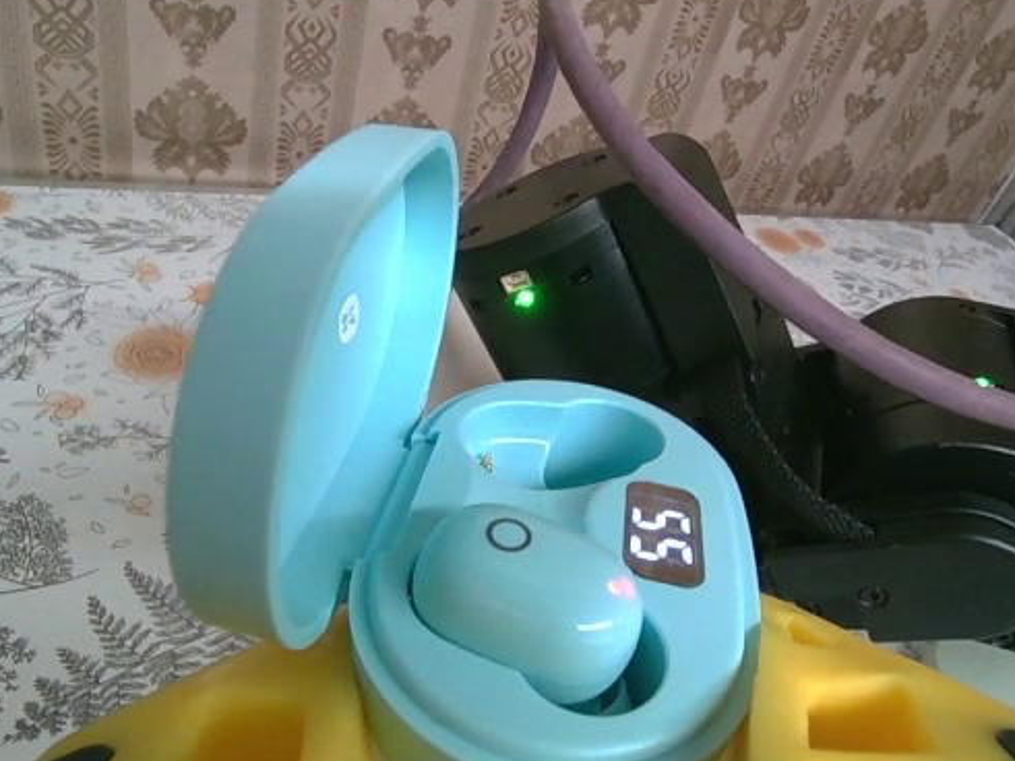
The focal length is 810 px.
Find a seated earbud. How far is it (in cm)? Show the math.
Pixel: (530, 600)
Edge pixels: (429, 537), (631, 655)
Span in the image = √((631 − 429)² + (655 − 537)²) = 234 px
True span ≈ 2.0 cm
Depth = focal length × true span ÷ span in the image = 810 × 2.0 ÷ 234 = 6.9 cm
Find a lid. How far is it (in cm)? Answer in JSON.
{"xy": [282, 416], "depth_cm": 5.2}
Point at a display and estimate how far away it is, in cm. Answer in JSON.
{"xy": [662, 536], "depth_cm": 8.3}
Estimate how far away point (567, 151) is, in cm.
65.2
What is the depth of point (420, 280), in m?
0.096
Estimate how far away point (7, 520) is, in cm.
31.2
